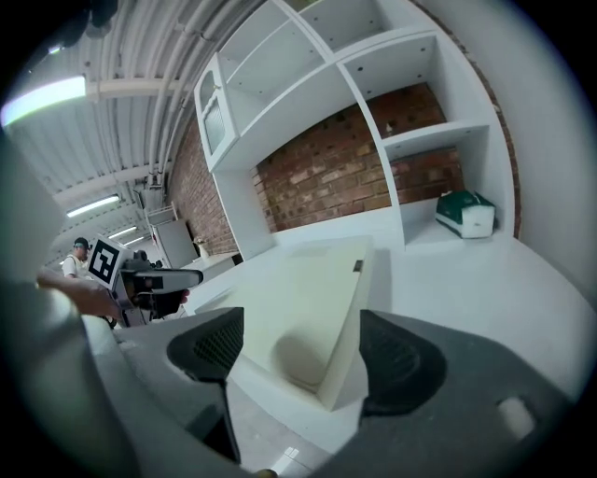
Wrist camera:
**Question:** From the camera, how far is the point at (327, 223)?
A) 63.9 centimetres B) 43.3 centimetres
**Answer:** A)

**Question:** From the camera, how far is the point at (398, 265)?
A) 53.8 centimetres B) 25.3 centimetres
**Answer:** B)

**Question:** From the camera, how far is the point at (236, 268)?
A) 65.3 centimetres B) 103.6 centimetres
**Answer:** A)

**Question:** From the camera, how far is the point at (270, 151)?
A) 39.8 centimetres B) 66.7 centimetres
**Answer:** B)

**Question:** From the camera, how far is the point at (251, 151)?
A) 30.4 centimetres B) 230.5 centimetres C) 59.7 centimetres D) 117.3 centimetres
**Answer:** C)

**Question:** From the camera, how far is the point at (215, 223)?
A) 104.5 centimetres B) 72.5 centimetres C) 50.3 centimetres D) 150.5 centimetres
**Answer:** D)

